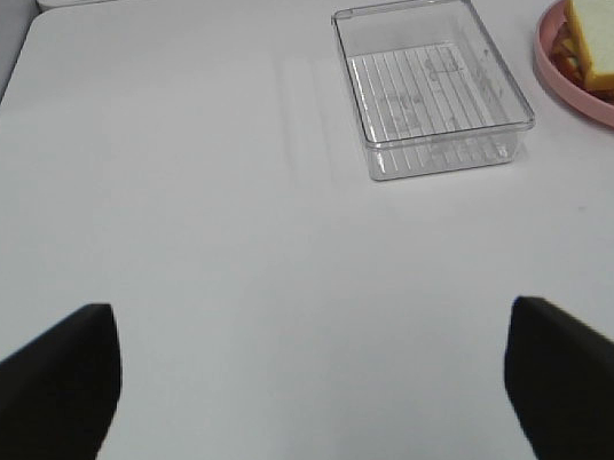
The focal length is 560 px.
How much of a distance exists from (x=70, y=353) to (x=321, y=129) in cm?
43.0

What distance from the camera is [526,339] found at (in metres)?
0.113

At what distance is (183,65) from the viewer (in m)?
0.581

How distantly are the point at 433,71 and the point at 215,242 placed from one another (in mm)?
276

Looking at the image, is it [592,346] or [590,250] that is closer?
[592,346]

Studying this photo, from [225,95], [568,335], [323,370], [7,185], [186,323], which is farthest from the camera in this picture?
[225,95]

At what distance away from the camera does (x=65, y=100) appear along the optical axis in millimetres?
560

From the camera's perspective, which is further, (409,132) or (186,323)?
(409,132)

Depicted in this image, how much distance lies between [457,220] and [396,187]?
57mm

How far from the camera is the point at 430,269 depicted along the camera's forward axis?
0.415 m

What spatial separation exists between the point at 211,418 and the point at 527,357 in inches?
11.25

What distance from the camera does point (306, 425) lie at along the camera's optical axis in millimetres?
356

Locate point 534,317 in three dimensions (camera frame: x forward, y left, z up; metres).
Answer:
(0.109, -0.043, -0.016)

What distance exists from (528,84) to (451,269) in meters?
0.226

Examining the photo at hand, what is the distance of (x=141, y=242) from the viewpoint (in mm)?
448

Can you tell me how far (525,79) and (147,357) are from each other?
0.414m

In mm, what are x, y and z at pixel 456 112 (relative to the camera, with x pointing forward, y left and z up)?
(510, -137, 107)

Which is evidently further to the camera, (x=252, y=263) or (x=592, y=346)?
(x=252, y=263)

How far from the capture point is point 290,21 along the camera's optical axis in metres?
0.617

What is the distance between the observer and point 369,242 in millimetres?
433

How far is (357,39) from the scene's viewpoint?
0.559 m

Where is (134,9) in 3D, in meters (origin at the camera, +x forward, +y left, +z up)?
(0.651, 0.202, 0.258)

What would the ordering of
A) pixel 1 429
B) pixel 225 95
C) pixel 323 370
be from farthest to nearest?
pixel 225 95
pixel 323 370
pixel 1 429
